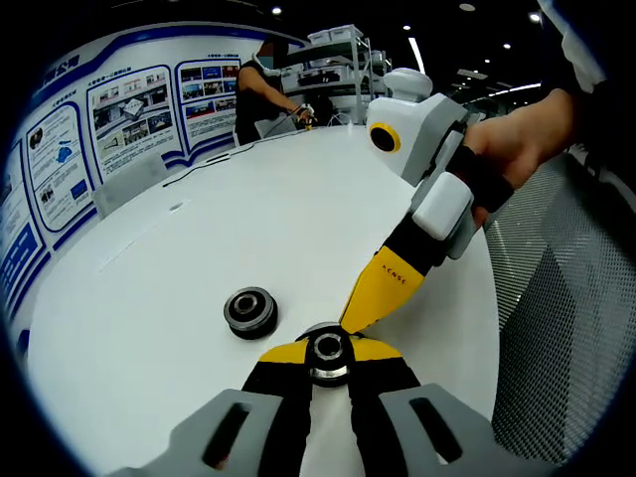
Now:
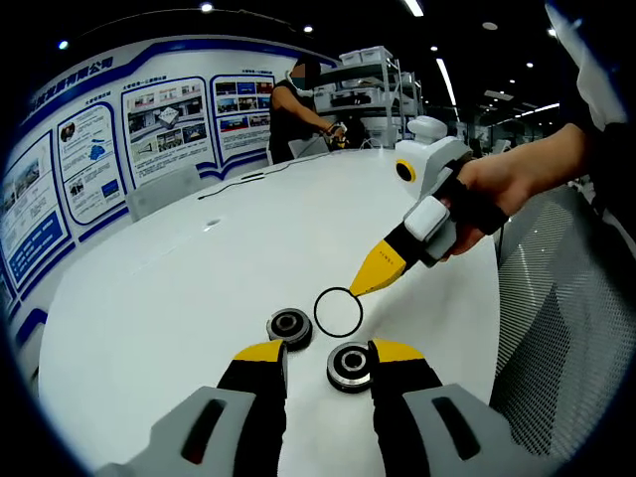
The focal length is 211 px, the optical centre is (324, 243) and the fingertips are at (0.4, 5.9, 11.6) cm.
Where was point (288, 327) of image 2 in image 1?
[248, 310]
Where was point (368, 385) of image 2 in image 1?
[345, 379]
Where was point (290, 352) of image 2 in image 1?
[254, 340]
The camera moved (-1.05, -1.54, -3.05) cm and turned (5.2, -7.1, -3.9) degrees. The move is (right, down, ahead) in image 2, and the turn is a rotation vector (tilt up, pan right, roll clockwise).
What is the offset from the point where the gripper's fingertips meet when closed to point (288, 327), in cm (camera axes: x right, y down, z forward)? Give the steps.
Same point in image 1: (248, 310)
Lens distortion: too large to triangulate
Depth ≈ 17.7 cm
Right of the camera ≈ -3.2 cm
Down from the camera ≈ 7.5 cm
From the fingertips = (right, down, depth) − fingertips = (-3.2, 7.5, 17.7) − (0.4, 5.9, 11.6) = (-3.6, 1.6, 6.1) cm
Between the fingers? no
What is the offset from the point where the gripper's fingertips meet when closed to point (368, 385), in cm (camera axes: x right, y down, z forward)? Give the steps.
Same point in image 1: (345, 379)
Lens distortion: too large to triangulate
Depth ≈ 13.5 cm
Right of the camera ≈ 3.4 cm
Down from the camera ≈ 11.0 cm
From the fingertips = (right, down, depth) − fingertips = (3.4, 11.0, 13.5) − (0.4, 5.9, 11.6) = (3.0, 5.1, 1.9) cm
Between the fingers? no
